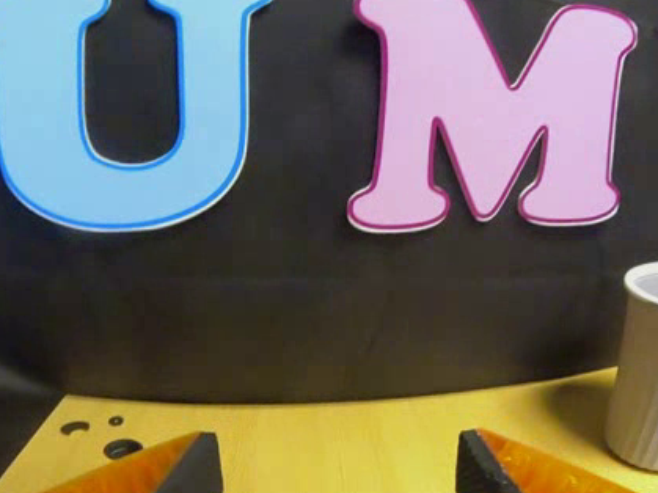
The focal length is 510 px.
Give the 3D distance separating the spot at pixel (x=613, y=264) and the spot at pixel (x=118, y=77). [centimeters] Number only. 63.4
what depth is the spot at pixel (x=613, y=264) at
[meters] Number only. 0.587
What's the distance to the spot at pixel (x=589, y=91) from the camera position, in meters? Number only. 0.490
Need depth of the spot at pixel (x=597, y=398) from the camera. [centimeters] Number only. 58.0
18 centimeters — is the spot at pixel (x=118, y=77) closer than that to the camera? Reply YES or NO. NO.
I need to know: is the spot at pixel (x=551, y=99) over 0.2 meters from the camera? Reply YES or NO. YES.
